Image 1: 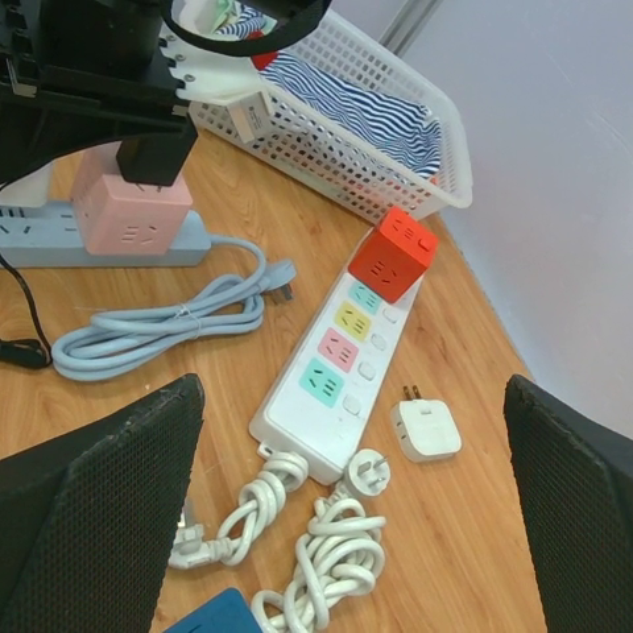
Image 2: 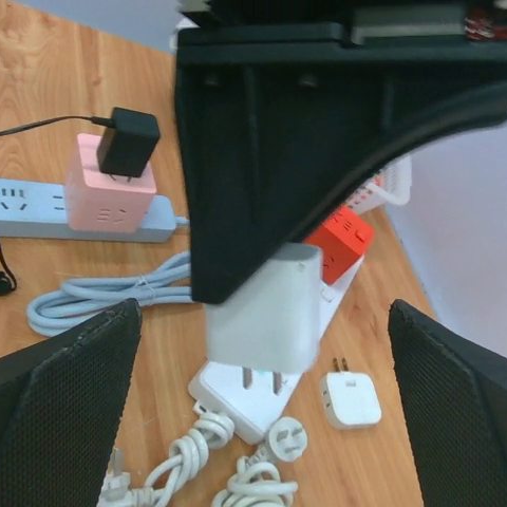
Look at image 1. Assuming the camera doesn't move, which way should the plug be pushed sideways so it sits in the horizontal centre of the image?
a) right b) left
b)

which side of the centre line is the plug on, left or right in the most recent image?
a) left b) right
b)

